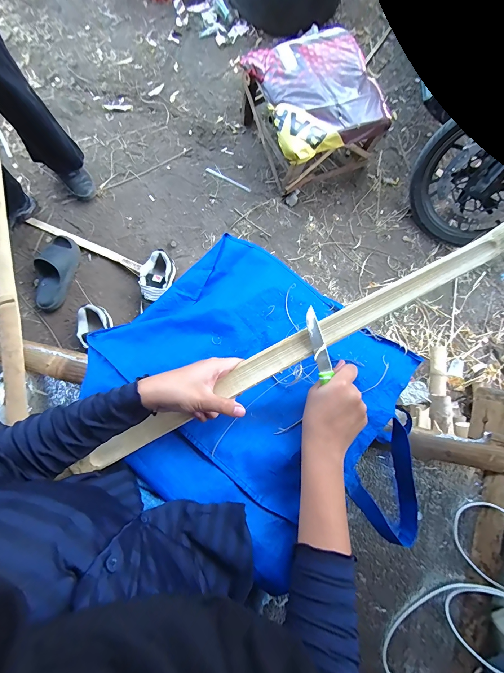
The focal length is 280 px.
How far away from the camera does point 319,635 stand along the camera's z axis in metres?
0.272

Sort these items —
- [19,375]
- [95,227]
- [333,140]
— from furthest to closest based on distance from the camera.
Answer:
[95,227] > [333,140] > [19,375]

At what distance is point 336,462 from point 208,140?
4.668 ft

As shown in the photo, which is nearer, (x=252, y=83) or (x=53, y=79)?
(x=252, y=83)

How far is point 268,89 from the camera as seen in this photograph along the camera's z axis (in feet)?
3.386

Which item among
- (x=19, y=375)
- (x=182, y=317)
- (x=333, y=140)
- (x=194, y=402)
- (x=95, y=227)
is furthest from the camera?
(x=95, y=227)

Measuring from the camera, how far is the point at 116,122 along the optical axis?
1255 millimetres

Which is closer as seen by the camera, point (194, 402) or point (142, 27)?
point (194, 402)

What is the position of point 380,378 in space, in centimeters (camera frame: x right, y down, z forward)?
(20.3, 6.6, 44.9)

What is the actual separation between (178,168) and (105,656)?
55.76 inches

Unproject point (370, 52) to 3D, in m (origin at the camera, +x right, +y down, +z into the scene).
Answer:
(0.571, -1.370, 1.376)

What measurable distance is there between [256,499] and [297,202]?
1.197 metres

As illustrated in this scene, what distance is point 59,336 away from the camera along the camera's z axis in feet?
3.517

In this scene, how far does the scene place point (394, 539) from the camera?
0.497 metres

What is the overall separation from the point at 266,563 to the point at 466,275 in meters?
1.351

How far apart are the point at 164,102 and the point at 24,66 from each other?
0.669 metres

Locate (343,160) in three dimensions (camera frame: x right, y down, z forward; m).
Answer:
(0.413, -0.796, 1.292)

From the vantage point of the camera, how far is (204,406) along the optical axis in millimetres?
325

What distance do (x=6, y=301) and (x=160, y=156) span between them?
1021 mm

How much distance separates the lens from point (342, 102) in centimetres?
100.5

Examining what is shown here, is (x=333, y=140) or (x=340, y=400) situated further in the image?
(x=333, y=140)

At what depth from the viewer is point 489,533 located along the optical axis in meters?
0.479

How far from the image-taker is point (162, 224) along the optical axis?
116.8 centimetres
